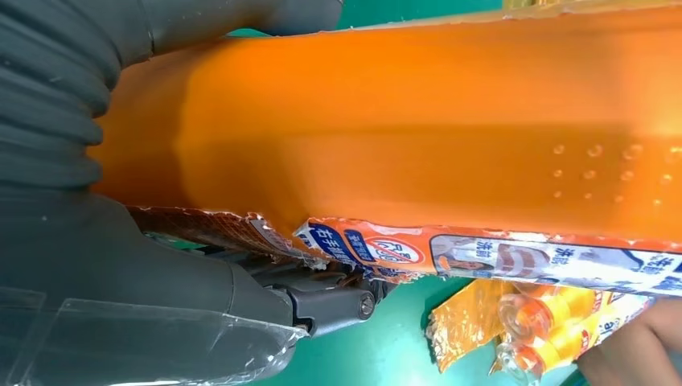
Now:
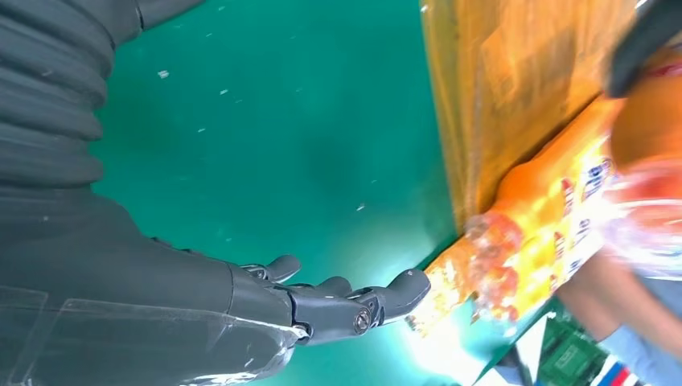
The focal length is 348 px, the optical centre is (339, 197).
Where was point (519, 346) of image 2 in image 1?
out of view
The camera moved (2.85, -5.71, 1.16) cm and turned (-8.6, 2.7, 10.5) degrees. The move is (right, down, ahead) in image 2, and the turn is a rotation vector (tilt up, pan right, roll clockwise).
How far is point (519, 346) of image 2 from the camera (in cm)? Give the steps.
Match in image 1: out of view, so can't triangulate
Estimated depth ≈ 68.7 cm
